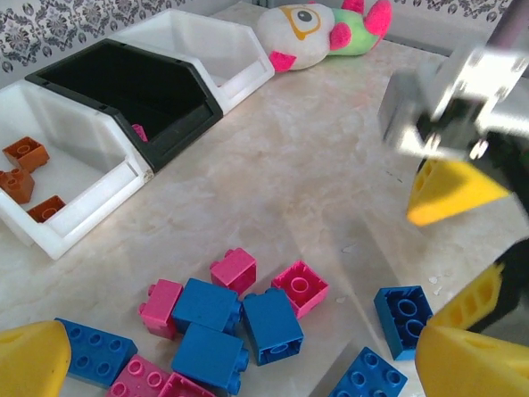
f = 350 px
* **the blue block near x=366, y=392 forward offset from the gripper tips along the gripper's axis:** 7.9 centimetres
* **the blue block near x=366, y=392 alignment move from the gripper's centerline:** right by 7.9 centimetres, down by 12.5 centimetres
* **remaining end effector advance to the pink brick near x=302, y=285:** 15.1 centimetres
* **the pink brick near x=302, y=285 horizontal side vs hand:** right
